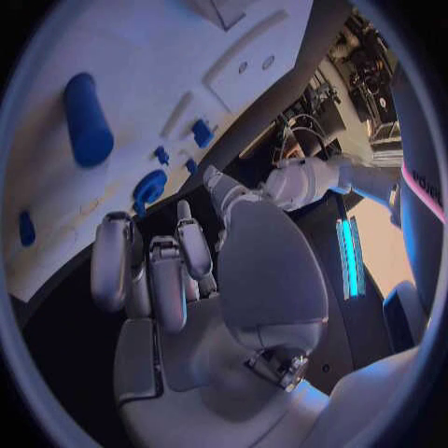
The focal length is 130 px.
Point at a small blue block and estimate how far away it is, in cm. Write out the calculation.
Location: (203, 134)
Edges: (194, 139), (208, 128)
Apparent span = sqrt((208 - 194)^2 + (139 - 128)^2) = 18 px
Real span ≈ 2.1 cm
Depth = focal length * real span / apparent span = 130 * 2.1 / 18 = 15.2 cm
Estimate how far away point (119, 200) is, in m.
0.144
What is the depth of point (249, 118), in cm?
27.4
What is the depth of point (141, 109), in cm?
7.5
